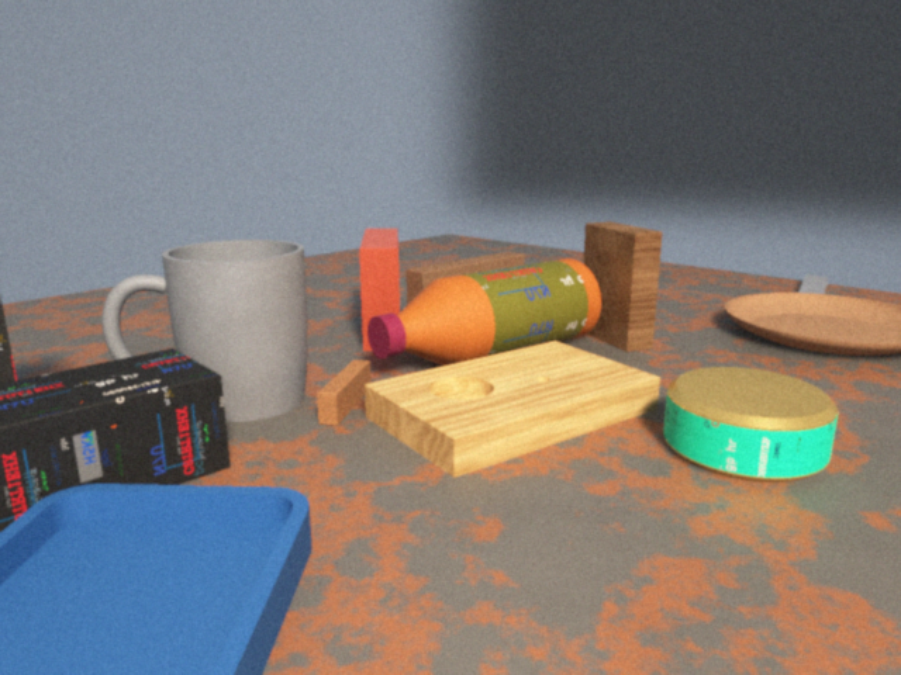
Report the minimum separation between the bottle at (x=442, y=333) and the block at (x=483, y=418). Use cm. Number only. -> 2
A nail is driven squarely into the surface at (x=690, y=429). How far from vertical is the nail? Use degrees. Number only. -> 90
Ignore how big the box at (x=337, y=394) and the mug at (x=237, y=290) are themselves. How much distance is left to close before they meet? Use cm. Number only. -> 2
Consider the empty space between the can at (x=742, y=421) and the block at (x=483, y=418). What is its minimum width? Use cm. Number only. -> 2
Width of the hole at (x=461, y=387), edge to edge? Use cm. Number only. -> 4
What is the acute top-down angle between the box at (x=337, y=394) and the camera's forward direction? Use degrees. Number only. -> 12
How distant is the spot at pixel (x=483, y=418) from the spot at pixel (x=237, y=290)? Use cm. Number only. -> 16
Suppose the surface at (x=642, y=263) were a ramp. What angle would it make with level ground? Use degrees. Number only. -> 90
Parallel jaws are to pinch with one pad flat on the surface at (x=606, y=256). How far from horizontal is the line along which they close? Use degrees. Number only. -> 0
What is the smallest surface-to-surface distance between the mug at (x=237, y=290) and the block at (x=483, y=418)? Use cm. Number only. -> 5
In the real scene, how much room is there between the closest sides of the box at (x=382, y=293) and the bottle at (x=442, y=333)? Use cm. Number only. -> 2
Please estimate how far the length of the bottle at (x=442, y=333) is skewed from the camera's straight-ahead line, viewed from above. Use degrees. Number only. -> 53
